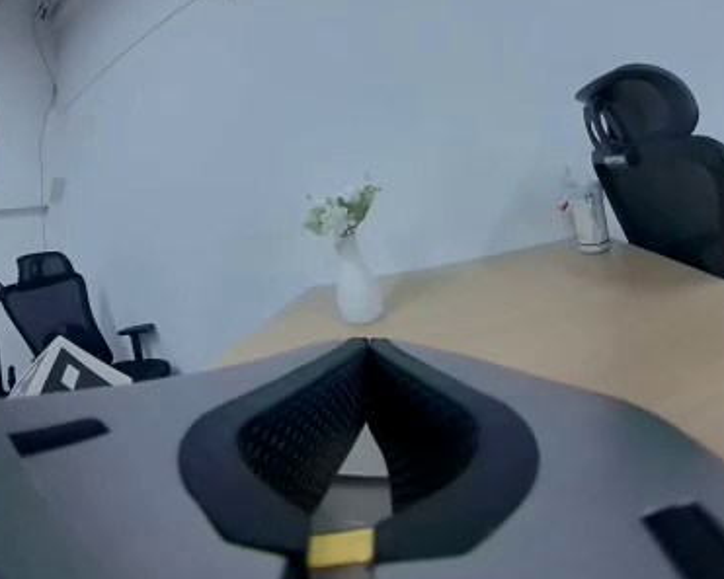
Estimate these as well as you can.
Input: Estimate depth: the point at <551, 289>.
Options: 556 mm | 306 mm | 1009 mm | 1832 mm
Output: 556 mm
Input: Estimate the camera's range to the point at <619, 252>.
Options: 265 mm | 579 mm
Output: 579 mm
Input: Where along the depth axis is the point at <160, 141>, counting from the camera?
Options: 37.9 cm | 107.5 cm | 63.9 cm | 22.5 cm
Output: 107.5 cm
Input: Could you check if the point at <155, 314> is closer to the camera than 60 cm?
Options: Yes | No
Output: No
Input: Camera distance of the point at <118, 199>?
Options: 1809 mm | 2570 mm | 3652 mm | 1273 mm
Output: 1273 mm
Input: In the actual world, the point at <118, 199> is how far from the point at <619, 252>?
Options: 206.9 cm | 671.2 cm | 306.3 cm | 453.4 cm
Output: 206.9 cm
